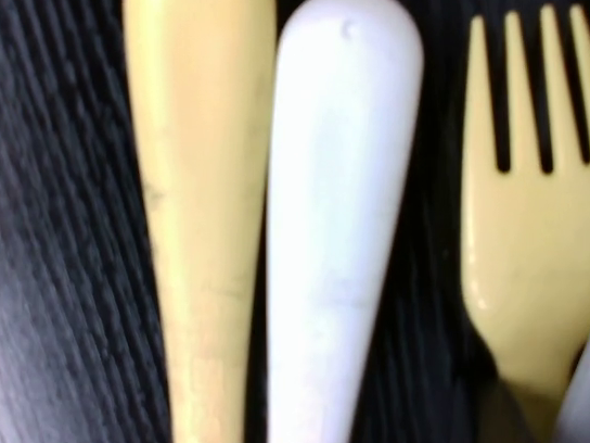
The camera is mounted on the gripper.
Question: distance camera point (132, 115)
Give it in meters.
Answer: About 0.105 meters

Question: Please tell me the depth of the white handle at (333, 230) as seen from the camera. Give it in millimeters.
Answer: About 101 millimeters

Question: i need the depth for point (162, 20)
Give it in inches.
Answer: About 3.6 inches

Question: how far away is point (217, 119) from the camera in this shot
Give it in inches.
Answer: About 3.8 inches

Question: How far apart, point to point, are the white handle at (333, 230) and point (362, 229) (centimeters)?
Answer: About 0.5 centimeters

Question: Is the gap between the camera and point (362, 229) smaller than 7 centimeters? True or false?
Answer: False

